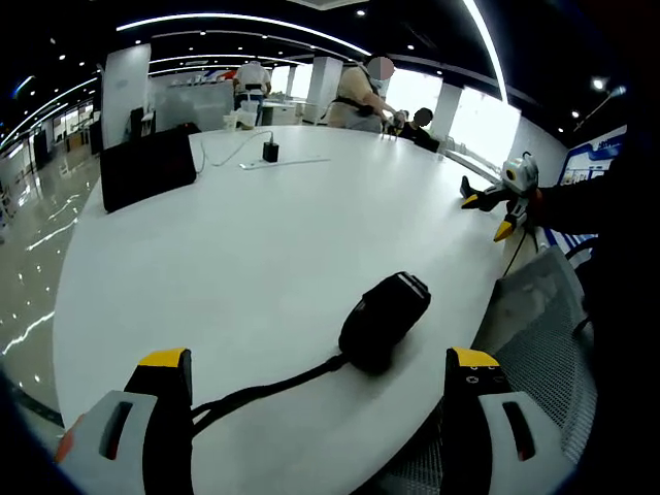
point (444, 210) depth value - 55.9cm
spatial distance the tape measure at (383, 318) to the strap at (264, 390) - 12.1cm
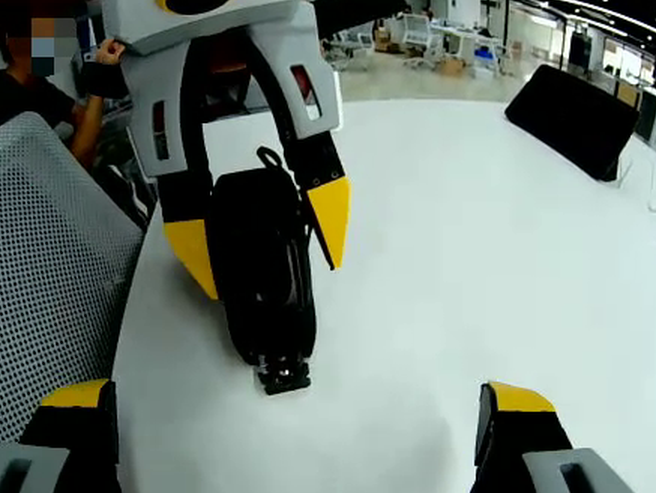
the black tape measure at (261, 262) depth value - 13.5cm
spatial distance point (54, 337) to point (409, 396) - 22.4cm
